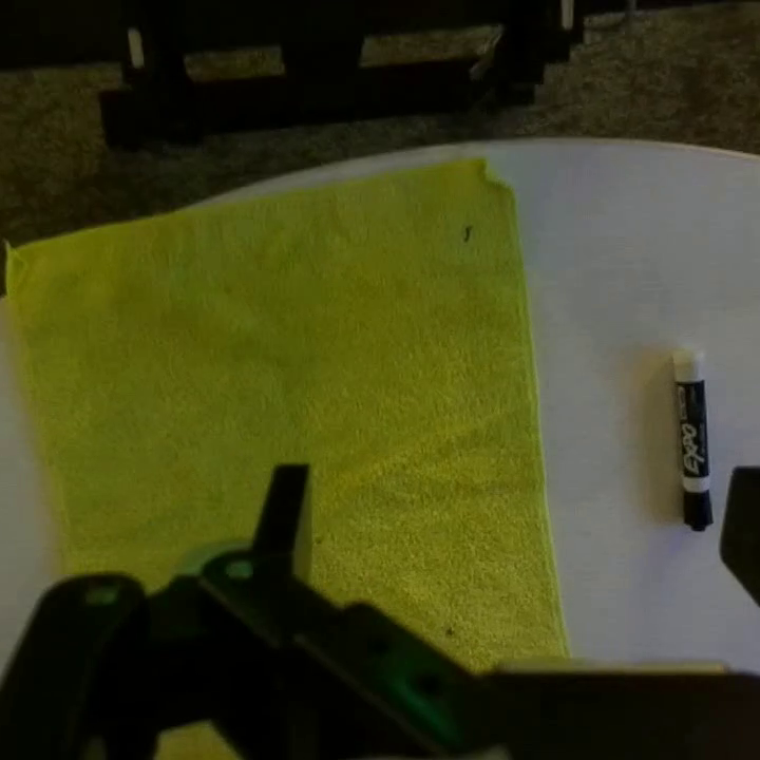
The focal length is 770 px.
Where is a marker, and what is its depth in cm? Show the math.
Pixel: (694, 442)
Opposite edges: (686, 349), (699, 531)
Apparent span = sqrt((699 - 686)^2 + (531 - 349)^2) = 182 px
Real span: about 12.1 cm
Depth = focal length * real span / apparent span = 770 * 12.1 / 182 = 51.2 cm
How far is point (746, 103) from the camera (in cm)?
116.1
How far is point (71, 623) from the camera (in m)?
0.101
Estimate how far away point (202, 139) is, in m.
1.173
